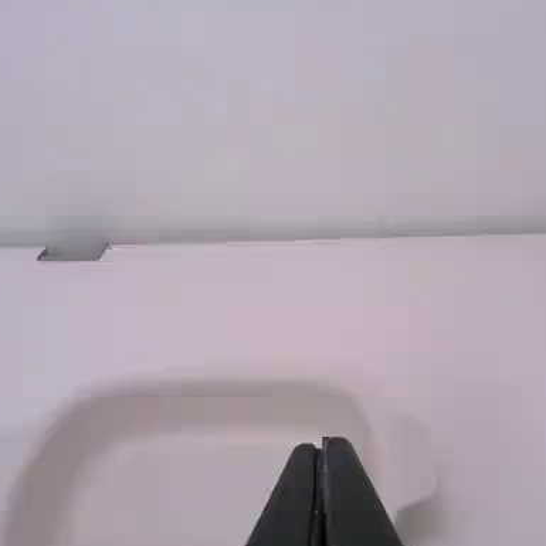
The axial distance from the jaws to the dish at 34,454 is 15.0 centimetres.
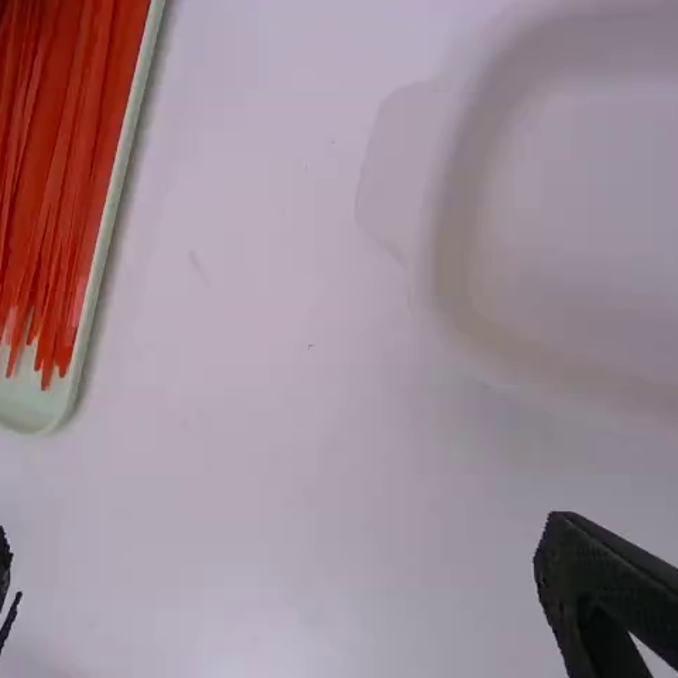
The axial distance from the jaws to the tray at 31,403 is 20.6 centimetres.
